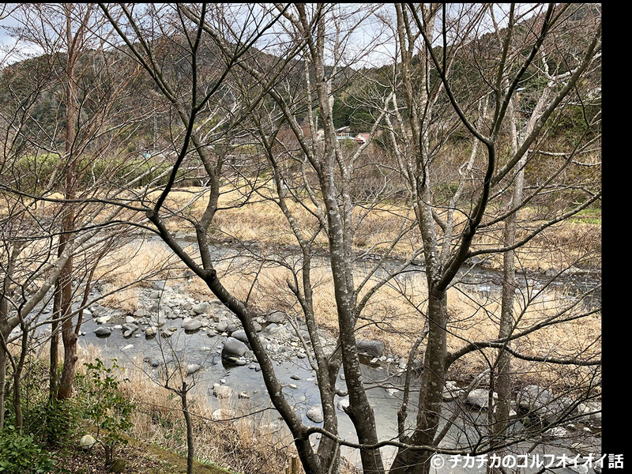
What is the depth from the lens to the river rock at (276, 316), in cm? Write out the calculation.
Edge pixels: (265, 316), (285, 316)
Physical size parallel to the image plane ≈ 37.1 cm
Size in the image = 285 − 265 = 20 px
Focal length ≈ 420 px
Depth = focal length × physical size / size in the image = 420 × 37.1 / 20 = 779.1 cm
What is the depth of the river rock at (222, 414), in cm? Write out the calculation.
Edge pixels: (212, 414), (234, 414)
Physical size parallel to the image plane ≈ 24.1 cm
Size in the image = 234 − 212 = 22 px
Depth = focal length × physical size / size in the image = 420 × 24.1 / 22 = 460.1 cm
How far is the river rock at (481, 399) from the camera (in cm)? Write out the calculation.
Edge pixels: (467, 396), (495, 402)
Physical size parallel to the image plane ≈ 33.4 cm
Size in the image = √((495 − 467)² + (402 − 396)²) = 29 px
Depth = focal length × physical size / size in the image = 420 × 33.4 / 29 = 483.7 cm
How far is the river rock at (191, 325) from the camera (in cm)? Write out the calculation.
Edge pixels: (184, 330), (201, 321)
Physical size parallel to the image plane ≈ 32.6 cm
Size in the image = √((201 − 184)² + (330 − 321)²) = 19 px
Depth = focal length × physical size / size in the image = 420 × 32.6 / 19 = 720.6 cm
